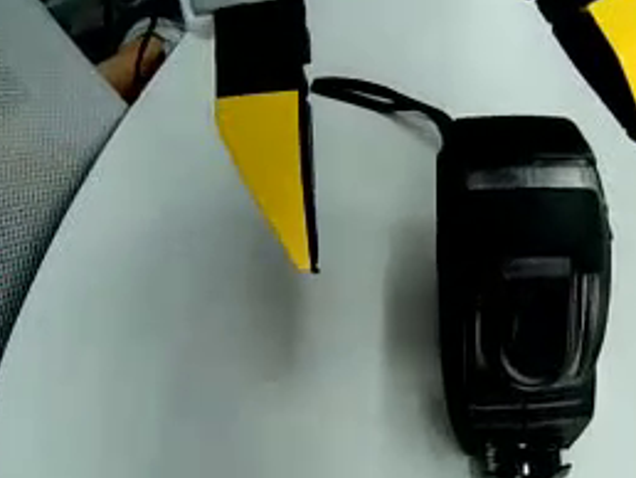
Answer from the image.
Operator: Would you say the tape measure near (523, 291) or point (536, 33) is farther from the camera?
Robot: point (536, 33)
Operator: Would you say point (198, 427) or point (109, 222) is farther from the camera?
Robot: point (109, 222)
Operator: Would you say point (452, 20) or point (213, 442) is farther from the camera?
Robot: point (452, 20)
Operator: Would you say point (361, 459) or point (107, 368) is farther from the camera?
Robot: point (107, 368)
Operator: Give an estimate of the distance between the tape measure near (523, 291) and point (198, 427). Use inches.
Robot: 5.1 inches
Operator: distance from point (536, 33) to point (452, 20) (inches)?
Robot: 2.5 inches
